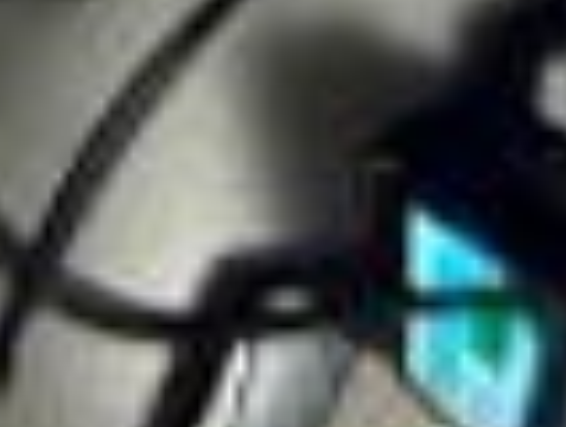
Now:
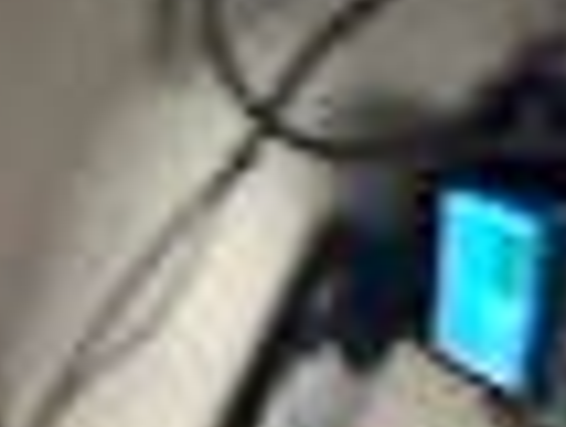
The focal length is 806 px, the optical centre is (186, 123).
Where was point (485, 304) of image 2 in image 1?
[467, 364]
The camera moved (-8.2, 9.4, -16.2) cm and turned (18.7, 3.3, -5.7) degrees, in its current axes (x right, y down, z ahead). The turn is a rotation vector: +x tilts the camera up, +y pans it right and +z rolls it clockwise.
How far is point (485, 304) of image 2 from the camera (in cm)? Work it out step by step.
Same point in image 1: (467, 364)
Lens distortion: too large to triangulate
Estimated depth ≈ 41.5 cm
